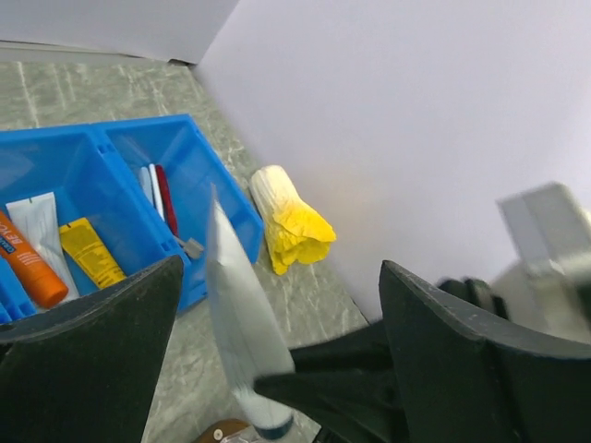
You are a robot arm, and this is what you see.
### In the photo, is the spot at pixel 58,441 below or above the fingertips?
In the photo, the spot at pixel 58,441 is below the fingertips.

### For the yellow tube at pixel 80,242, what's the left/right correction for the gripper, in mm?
Maybe 257 mm left.

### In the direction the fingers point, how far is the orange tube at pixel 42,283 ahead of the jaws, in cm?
It's 9.4 cm.

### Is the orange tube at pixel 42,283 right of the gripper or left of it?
The answer is left.

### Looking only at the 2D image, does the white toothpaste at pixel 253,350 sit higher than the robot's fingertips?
No.

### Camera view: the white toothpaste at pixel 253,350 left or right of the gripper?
Left for the white toothpaste at pixel 253,350.

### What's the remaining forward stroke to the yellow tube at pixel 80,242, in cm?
17.7 cm along the approach axis.

